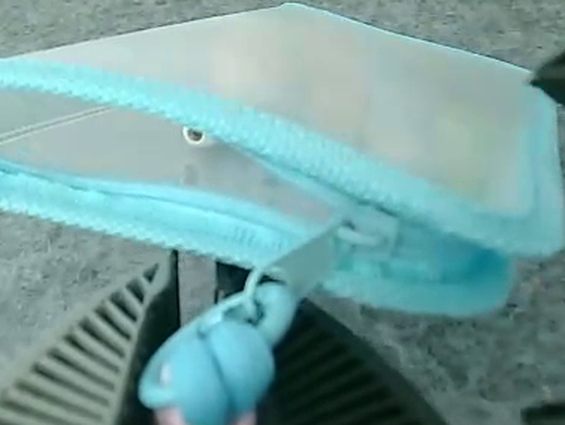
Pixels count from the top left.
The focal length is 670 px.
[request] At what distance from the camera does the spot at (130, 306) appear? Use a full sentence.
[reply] From the viewpoint of this photo, the spot at (130, 306) is 10.7 centimeters away.
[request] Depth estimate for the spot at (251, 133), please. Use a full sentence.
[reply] Along the camera's viewing axis, the spot at (251, 133) is 12.3 centimeters out.
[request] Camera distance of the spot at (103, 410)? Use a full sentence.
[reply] From the viewpoint of this photo, the spot at (103, 410) is 8.5 centimeters away.
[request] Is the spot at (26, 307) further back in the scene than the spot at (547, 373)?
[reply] yes
